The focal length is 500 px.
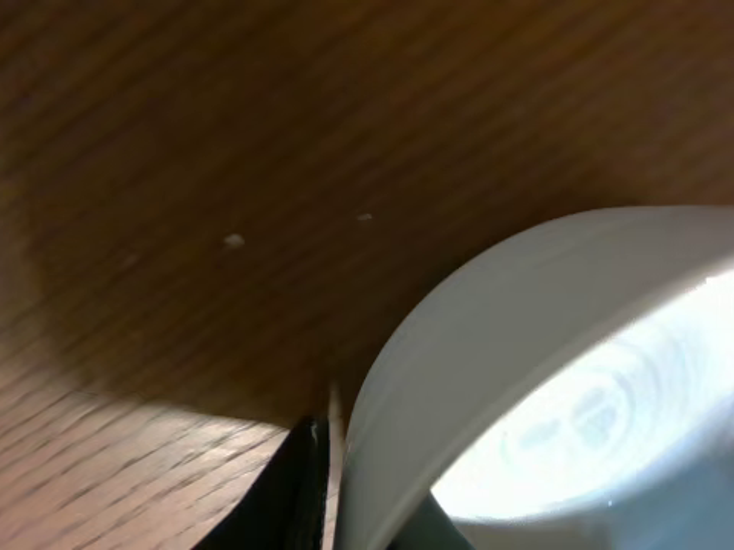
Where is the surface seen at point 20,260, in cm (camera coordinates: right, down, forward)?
(-5.6, -0.2, 7.6)

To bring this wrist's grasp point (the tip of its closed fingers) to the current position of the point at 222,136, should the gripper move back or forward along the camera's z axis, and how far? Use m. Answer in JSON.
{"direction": "back", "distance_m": 0.018}

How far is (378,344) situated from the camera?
0.314 ft

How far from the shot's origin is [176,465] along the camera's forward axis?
3.80 inches

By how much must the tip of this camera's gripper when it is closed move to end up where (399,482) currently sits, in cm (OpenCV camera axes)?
(1.0, -0.6, -2.6)

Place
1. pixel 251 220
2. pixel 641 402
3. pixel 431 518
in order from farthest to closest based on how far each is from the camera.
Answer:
pixel 641 402 > pixel 251 220 > pixel 431 518

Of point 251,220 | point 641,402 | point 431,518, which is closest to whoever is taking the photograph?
point 431,518

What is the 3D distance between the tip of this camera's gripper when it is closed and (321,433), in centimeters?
0.6

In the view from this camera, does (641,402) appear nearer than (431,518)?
No

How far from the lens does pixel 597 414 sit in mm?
105

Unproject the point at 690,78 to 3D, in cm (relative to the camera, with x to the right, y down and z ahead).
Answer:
(5.6, -3.4, 8.9)

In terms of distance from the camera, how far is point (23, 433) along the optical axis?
0.286 feet

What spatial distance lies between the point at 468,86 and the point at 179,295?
6.0 centimetres

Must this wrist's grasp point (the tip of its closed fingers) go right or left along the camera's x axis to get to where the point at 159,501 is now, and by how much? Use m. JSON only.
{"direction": "left", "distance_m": 0.037}

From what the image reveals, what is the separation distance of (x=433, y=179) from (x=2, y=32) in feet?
0.222

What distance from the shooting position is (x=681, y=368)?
10.4 cm

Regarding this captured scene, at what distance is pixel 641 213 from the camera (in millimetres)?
93

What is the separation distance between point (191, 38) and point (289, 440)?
0.211 feet

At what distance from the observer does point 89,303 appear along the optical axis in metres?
0.081

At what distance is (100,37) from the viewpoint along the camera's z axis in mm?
68

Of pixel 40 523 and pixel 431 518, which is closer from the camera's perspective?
pixel 431 518

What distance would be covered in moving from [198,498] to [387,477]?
0.168 feet

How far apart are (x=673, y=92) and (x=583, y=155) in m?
0.019

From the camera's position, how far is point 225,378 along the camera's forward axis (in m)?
0.092

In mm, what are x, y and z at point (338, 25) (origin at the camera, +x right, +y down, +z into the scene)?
(-4, -38, 74)

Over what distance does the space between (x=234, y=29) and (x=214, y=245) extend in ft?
0.110

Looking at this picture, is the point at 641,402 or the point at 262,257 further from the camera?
the point at 641,402
